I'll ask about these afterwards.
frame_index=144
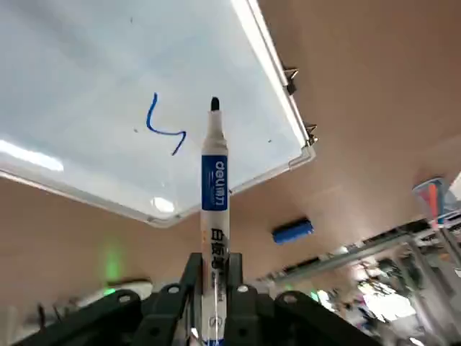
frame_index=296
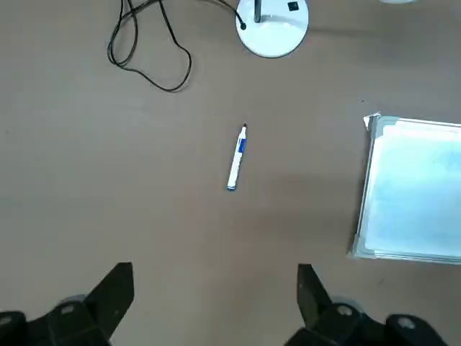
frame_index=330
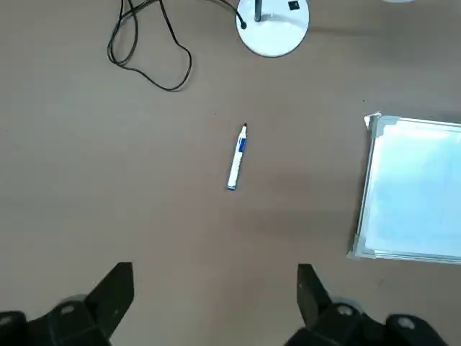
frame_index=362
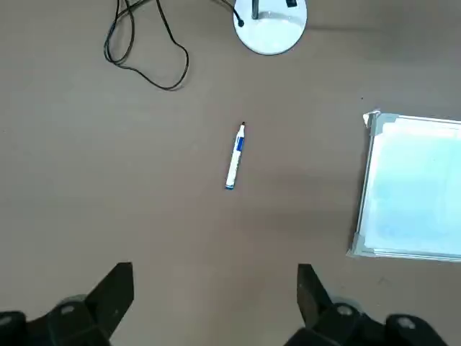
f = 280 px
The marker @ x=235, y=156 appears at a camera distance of 55.2 centimetres.
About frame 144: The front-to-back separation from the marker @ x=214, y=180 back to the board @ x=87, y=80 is 8.7 centimetres.
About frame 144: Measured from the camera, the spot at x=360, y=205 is 76.9 centimetres away.
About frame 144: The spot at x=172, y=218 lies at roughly 49.3 centimetres from the camera.
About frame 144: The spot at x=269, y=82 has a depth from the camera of 28.2 centimetres.
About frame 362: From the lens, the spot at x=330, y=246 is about 58.9 centimetres away.
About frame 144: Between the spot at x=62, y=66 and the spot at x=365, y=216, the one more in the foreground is the spot at x=62, y=66.
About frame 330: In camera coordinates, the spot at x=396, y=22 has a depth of 54.0 centimetres.
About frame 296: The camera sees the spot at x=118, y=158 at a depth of 56.2 centimetres.
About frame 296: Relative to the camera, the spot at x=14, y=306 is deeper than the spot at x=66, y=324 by 50.0 centimetres.
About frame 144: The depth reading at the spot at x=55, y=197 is 35.7 centimetres.
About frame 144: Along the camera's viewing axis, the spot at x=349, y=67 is 30.4 centimetres out.
